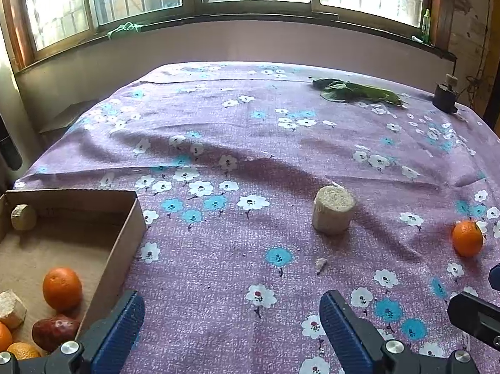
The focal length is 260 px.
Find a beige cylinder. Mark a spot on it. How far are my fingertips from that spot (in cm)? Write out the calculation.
Where the fingertips would meet: pixel (232, 290), depth ~ 13.1 cm
Beige cylinder: pixel (332, 215), depth ~ 19.5 cm
Forward = object depth - fingertip depth = 19.5 - 13.1 = 6.4 cm
Right of the fingertips ~ 7.9 cm
Down from the fingertips ~ -4.0 cm
Straight-line distance = sqrt(forward**2 + right**2 + down**2) = sqrt(6.4**2 + 7.9**2 + (-4.0)**2) = 10.9 cm
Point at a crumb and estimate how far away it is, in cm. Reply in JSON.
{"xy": [320, 263], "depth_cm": 19.2}
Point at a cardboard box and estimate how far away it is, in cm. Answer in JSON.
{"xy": [114, 258], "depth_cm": 16.9}
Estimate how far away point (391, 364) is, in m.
0.062
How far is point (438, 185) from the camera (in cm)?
24.6
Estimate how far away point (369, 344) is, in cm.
7.3
